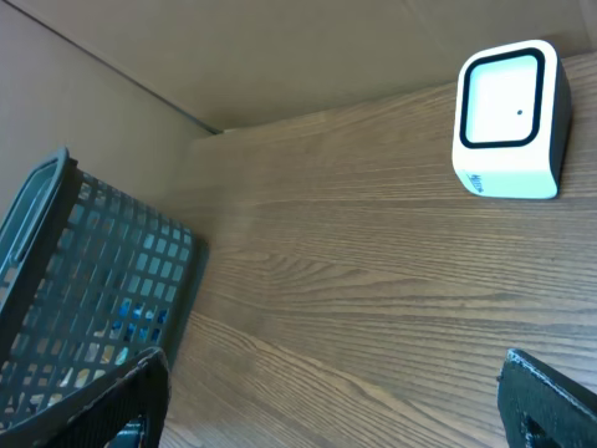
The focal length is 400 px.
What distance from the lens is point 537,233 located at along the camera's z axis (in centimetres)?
35.3

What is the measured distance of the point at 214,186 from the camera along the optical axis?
85.5 cm

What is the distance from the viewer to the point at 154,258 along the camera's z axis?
68.3cm

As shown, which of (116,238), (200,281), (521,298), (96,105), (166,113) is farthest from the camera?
(166,113)

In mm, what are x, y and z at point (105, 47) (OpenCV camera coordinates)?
(-374, -343, 812)

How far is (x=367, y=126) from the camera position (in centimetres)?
57.9

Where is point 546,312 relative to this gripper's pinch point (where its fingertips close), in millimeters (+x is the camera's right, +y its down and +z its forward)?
(203, 41, 230)

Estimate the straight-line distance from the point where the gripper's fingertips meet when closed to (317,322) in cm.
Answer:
42.4

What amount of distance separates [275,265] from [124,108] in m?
0.634

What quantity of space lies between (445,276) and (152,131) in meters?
0.864

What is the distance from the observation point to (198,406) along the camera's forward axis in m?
0.621

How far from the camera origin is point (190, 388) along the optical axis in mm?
650

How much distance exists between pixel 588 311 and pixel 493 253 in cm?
9.6

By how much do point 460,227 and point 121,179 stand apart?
834 mm

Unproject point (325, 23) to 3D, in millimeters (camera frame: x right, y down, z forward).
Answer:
(34, -247, 492)

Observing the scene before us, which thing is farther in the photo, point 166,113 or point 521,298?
point 166,113

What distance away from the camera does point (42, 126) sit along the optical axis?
2.899 feet

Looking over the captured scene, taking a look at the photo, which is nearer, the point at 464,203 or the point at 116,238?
the point at 464,203

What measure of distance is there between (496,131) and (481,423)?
0.255m

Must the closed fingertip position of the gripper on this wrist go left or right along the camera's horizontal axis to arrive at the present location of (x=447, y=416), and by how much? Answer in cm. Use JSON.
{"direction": "right", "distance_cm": 12.7}

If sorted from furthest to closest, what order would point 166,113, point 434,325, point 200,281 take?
point 166,113 > point 200,281 > point 434,325

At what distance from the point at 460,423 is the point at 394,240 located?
0.664 ft

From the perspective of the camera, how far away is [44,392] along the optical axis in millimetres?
568

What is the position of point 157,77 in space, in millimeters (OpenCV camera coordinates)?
(-286, -299, 847)

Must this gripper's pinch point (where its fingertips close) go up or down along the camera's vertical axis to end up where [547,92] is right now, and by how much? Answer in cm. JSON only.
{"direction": "up", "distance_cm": 14.2}

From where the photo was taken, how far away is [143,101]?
3.352ft

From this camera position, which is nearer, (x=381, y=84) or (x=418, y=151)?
(x=418, y=151)
